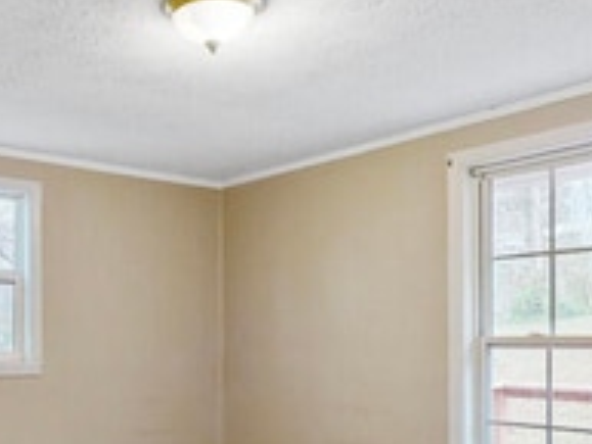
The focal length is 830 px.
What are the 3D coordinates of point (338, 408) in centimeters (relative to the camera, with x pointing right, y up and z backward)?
(19, -99, -444)

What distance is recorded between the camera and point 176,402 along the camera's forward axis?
193 inches

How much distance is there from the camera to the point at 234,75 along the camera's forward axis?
3.28 meters

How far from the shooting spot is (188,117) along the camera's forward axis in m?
3.84

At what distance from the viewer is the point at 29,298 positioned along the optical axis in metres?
4.25

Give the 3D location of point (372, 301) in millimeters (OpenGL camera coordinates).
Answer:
(348, -412, -4347)

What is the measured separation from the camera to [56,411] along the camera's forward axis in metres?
4.29

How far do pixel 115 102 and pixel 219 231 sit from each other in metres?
1.83

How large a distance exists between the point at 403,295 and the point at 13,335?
6.56ft

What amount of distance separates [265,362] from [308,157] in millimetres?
1202

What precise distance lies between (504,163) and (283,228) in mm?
1364

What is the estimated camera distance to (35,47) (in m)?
2.82

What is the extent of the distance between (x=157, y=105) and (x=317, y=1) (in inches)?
47.1

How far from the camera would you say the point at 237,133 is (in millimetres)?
4160

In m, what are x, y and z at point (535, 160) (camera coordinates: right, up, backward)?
(0.96, 0.24, -3.84)

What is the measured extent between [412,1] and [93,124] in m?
1.74

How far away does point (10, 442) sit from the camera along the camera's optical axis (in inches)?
160

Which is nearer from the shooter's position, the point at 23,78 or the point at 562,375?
the point at 23,78

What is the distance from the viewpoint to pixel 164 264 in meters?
4.93
